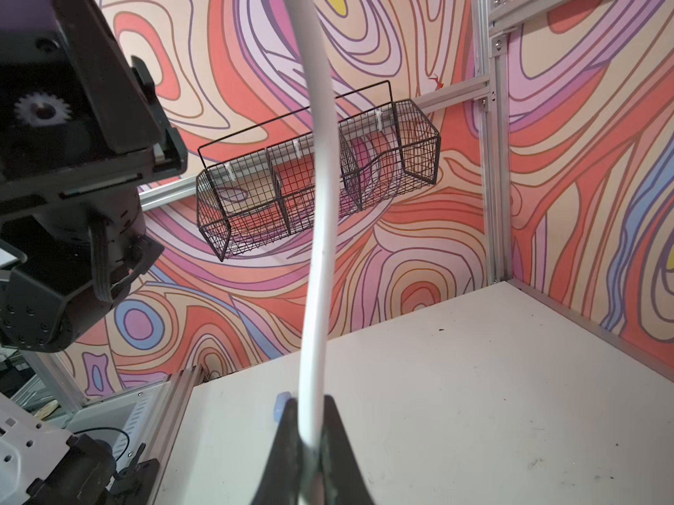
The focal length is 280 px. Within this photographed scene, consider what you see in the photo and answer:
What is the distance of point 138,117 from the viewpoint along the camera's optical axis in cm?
10.4

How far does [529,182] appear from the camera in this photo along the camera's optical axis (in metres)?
0.57

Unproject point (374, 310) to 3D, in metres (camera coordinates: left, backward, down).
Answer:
(-0.083, -0.679, 0.127)

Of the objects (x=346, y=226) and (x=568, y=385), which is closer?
(x=568, y=385)

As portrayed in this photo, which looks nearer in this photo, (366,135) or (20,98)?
(20,98)

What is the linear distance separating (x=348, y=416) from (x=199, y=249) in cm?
40.0

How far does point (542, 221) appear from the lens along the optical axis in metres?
0.56

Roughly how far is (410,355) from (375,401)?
0.348ft

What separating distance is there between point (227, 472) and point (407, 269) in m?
0.49

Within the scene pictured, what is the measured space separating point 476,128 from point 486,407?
46.8 centimetres

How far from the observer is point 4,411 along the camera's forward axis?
0.869 feet

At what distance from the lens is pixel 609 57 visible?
0.40m

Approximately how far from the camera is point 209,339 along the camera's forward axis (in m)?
0.62

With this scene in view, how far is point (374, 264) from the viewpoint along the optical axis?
64.3 cm

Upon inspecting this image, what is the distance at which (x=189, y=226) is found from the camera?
534mm

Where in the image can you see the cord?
(316,219)

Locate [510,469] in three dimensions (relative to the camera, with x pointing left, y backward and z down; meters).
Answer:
(-0.194, -0.344, 0.229)

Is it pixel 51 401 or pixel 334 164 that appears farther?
pixel 51 401
